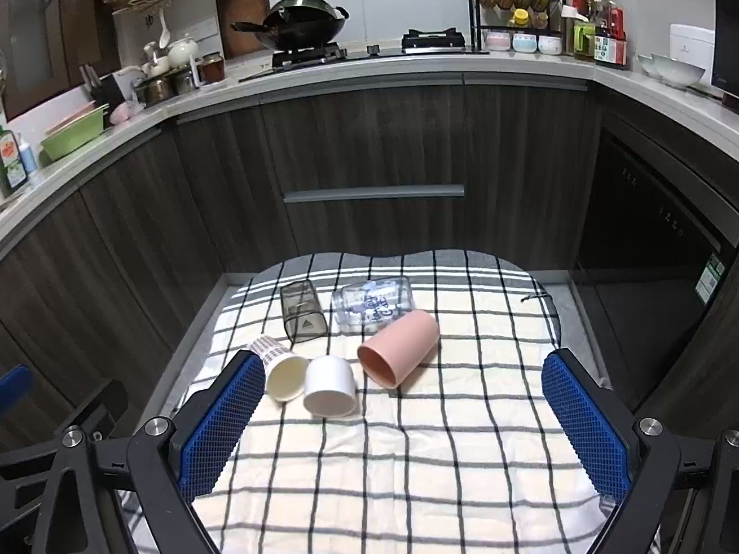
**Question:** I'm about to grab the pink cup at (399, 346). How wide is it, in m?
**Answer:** About 0.066m.

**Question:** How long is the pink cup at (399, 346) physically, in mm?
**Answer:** About 123mm.

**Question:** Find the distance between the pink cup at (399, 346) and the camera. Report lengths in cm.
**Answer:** Roughly 43.9cm.

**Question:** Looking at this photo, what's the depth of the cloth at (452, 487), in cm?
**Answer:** Its depth is about 33.5cm.

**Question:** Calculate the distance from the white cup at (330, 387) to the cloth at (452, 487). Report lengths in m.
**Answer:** 0.189m

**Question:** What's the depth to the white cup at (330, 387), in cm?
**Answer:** Depth: 39.2cm.

